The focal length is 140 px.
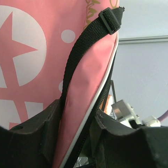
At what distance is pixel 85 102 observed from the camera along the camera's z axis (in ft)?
0.330

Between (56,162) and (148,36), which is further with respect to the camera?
(148,36)

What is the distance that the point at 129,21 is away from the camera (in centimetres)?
68.8

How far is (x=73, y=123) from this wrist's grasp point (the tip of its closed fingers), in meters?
0.048

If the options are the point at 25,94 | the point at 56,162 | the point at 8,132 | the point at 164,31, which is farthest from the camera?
the point at 164,31

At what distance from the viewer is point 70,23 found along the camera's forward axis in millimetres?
174

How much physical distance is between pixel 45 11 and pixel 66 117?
0.141 m

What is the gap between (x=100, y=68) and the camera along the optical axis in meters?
0.105

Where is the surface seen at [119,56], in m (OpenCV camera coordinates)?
(0.233, -0.182, 0.909)

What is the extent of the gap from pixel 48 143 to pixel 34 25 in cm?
14.9

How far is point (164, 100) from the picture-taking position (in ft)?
2.593

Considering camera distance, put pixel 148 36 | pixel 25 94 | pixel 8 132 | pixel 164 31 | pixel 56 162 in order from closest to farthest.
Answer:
pixel 8 132 → pixel 56 162 → pixel 25 94 → pixel 164 31 → pixel 148 36

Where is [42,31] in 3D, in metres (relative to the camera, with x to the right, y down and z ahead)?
(-0.054, -0.068, 0.175)

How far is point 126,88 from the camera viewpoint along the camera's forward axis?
2.864 ft

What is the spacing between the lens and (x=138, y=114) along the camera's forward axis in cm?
83.3

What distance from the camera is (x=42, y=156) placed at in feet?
0.231

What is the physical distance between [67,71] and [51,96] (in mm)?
66

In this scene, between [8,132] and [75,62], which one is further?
[75,62]

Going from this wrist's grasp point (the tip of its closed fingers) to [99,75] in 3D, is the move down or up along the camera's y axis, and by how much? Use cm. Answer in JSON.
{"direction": "up", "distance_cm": 2.7}

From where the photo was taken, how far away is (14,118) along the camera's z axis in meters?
0.166

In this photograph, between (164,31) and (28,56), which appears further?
(164,31)

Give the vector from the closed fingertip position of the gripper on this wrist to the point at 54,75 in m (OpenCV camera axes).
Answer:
(-0.027, -0.031, 0.024)

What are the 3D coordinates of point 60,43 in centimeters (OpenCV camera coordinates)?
(-3.1, -5.3, 17.5)

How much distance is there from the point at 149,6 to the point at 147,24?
0.508 feet

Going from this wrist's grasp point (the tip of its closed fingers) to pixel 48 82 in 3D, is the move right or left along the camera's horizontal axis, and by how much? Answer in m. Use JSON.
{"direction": "left", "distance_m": 0.034}

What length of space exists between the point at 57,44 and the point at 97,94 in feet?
0.345

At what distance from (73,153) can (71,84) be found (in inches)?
2.04
